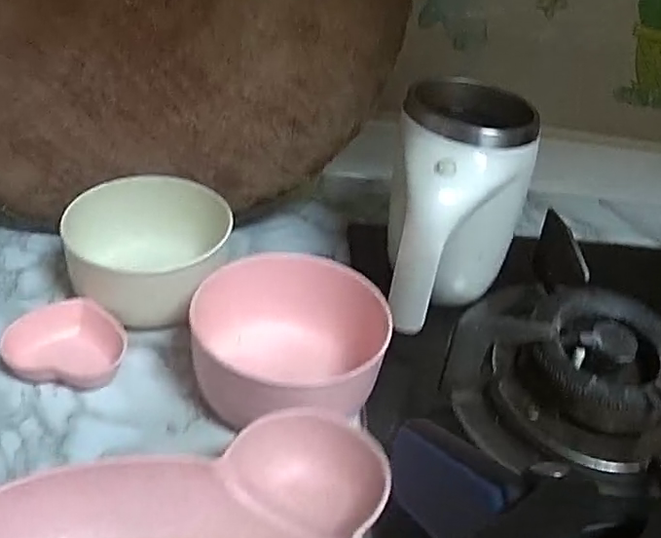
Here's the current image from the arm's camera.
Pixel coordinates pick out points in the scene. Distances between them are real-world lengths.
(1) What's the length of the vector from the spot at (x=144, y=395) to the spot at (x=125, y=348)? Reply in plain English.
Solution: A straight line from the spot at (x=144, y=395) to the spot at (x=125, y=348) would be 30 mm long.
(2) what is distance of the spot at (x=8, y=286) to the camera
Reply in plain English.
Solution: The photo places the spot at (x=8, y=286) at a depth of 478 mm.
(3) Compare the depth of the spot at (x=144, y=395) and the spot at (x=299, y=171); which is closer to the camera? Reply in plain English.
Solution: In the depth comparison of the spot at (x=144, y=395) and the spot at (x=299, y=171), the closer one is the spot at (x=144, y=395).
